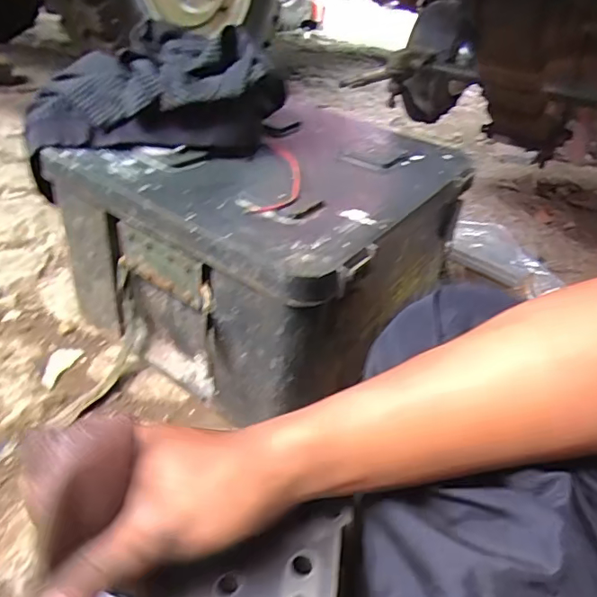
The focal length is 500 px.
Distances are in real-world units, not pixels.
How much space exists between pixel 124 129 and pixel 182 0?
948 mm

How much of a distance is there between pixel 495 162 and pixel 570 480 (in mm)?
1426

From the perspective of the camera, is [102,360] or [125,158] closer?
[125,158]

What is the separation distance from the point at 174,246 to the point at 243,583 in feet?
0.951

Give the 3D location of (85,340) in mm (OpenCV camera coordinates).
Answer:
(-265, 52, 629)

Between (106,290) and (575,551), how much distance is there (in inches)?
19.54

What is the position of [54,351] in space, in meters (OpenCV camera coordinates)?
(-0.292, 0.063, 0.604)

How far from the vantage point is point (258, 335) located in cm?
44.5

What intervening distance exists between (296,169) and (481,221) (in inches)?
24.71

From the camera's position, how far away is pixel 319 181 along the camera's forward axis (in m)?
0.537

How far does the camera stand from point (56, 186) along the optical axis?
0.524 metres

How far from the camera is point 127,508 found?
24.3cm

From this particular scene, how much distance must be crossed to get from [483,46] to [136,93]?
0.370m

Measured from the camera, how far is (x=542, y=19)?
50.7cm

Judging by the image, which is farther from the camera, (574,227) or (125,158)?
(574,227)

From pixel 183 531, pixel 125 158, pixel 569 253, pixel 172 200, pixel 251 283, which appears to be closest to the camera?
pixel 183 531

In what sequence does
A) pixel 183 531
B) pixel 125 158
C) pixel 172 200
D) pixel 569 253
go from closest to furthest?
pixel 183 531 < pixel 172 200 < pixel 125 158 < pixel 569 253

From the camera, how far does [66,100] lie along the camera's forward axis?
1.717 ft

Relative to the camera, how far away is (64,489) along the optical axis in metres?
0.225

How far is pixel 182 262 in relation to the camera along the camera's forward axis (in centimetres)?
46.7

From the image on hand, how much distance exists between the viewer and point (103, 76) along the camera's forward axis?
0.530 metres

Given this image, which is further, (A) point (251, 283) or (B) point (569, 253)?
(B) point (569, 253)

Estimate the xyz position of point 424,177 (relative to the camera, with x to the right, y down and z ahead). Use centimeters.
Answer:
(14.5, -13.8, 57.7)
